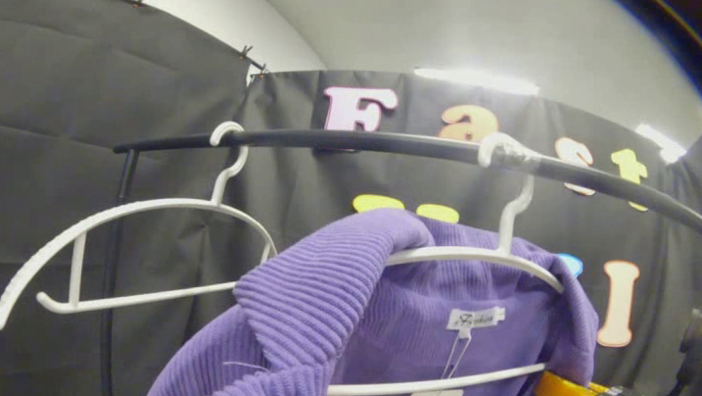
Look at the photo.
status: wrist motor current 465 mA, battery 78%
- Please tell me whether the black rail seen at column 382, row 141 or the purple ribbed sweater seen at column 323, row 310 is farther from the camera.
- I think the black rail.
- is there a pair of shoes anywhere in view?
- No, no shoes in view.
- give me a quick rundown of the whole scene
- A purple corduroy-like garment hangs on a white hanger from a black rail, with an empty white hanger to its left. Behind it is a dark fabric backdrop with colorful cutout letters on it. Bright lights are visible on the ceiling above.
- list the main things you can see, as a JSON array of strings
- ["purple garment", "white hanger holding the garment", "empty white hanger", "black rail", "colorful cutout letters", "dark backdrop", "ceiling lights"]
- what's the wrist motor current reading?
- 465 mA
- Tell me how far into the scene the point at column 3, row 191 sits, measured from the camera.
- 0.434 m from the camera.
